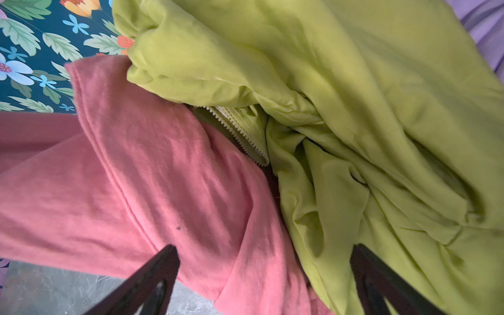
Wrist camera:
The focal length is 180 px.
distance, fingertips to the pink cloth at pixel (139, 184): 8.8 centimetres
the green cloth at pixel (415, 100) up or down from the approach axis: up
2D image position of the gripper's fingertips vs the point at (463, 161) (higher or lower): lower
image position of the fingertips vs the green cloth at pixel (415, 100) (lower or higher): lower
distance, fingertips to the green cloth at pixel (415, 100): 13.5 centimetres
